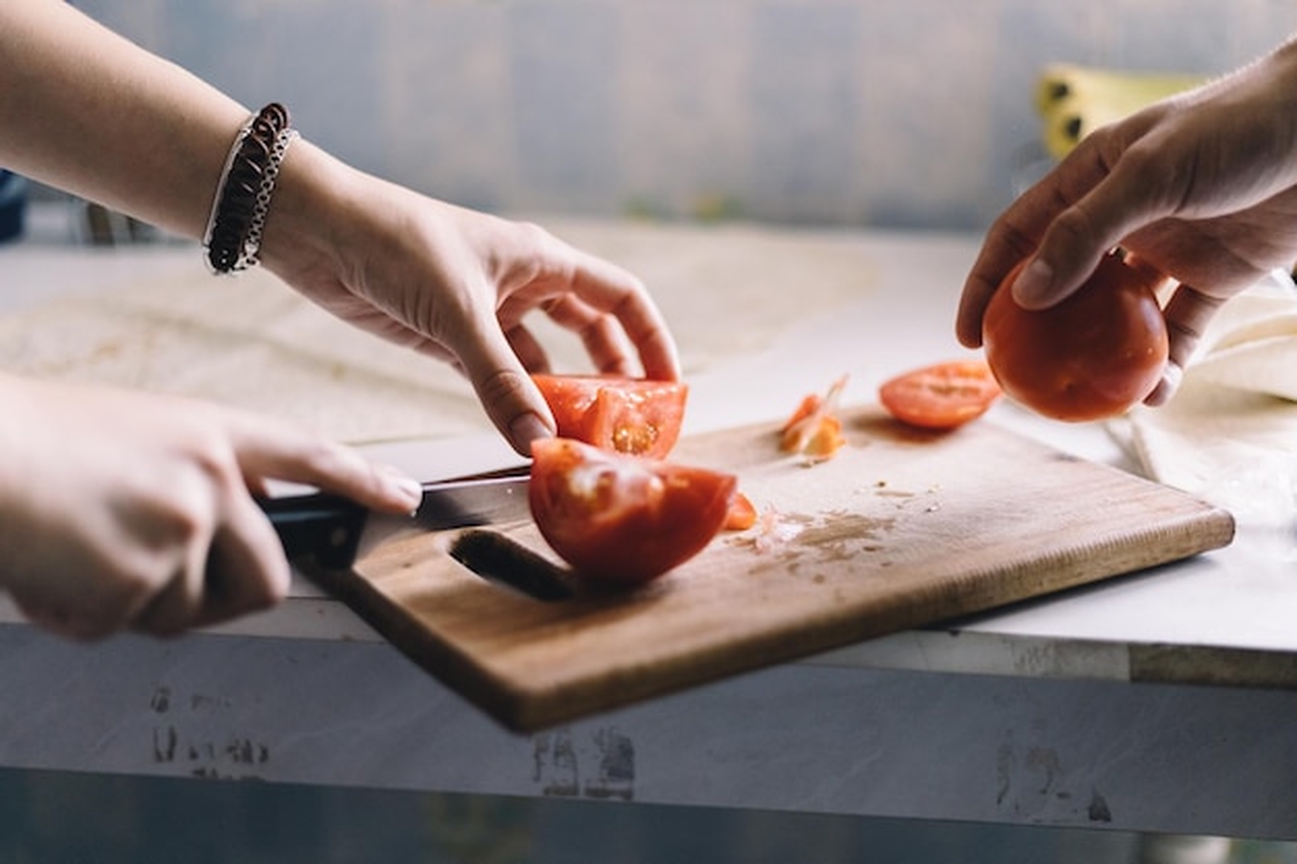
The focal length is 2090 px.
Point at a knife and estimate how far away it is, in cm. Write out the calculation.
Position in the image: (369, 527)
Edges: (276, 533), (525, 494)
Size in the image = sqrt((525 - 276)**2 + (533 - 494)**2) = 252 px
Physical size ~ 8.8 cm
Depth = focal length * physical size / size in the image = 2090 * 8.8 / 252 = 73.0 cm
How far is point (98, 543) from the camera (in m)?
0.63
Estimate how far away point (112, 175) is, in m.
0.83
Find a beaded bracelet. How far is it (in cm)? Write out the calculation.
Position in the image: (247, 191)
Edges: (220, 272), (276, 104)
Size in the image = sqrt((276 - 220)**2 + (272 - 104)**2) = 177 px
Physical size ~ 7.0 cm
Depth = focal length * physical size / size in the image = 2090 * 7.0 / 177 = 82.7 cm
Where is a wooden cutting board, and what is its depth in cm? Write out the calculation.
Position in the image: (775, 568)
Edges: (390, 637), (1223, 512)
Size in the image = sqrt((1223 - 390)**2 + (637 - 512)**2) = 842 px
Physical size ~ 29.9 cm
Depth = focal length * physical size / size in the image = 2090 * 29.9 / 842 = 74.2 cm
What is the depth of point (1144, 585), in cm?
76.9
